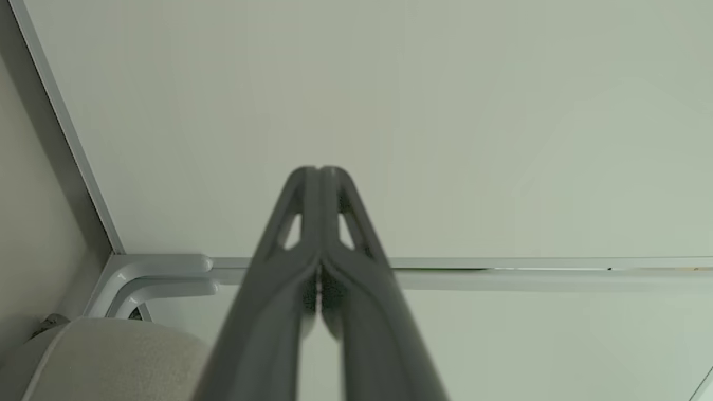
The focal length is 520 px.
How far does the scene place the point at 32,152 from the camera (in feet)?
2.46

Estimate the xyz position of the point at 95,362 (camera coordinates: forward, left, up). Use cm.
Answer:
(62.6, 32.2, -20.1)

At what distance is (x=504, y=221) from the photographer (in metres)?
0.85

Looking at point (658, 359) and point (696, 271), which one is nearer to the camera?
point (696, 271)

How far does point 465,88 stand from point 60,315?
2.455ft

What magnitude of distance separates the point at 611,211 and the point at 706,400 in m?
0.62

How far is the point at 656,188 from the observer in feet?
2.58

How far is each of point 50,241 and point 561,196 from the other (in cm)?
80.7

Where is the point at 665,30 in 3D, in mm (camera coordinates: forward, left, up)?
(618, -361, 200)

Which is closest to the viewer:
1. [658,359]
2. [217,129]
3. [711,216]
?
[217,129]

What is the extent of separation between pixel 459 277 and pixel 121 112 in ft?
2.04

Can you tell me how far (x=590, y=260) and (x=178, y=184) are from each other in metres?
0.69

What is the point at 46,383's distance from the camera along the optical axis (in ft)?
1.98

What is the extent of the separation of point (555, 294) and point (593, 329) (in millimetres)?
132

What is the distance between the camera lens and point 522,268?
92.4 centimetres

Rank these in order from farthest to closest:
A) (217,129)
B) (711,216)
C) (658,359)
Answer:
(658,359) > (711,216) > (217,129)

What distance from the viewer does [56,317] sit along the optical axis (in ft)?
2.64

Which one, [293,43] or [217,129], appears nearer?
[293,43]

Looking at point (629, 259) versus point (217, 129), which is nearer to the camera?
point (217, 129)

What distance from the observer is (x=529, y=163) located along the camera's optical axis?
0.76m

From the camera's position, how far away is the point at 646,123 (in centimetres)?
70.7

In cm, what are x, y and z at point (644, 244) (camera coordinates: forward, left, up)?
(87.2, -45.7, -6.8)

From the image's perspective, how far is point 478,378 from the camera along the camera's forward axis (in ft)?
3.69
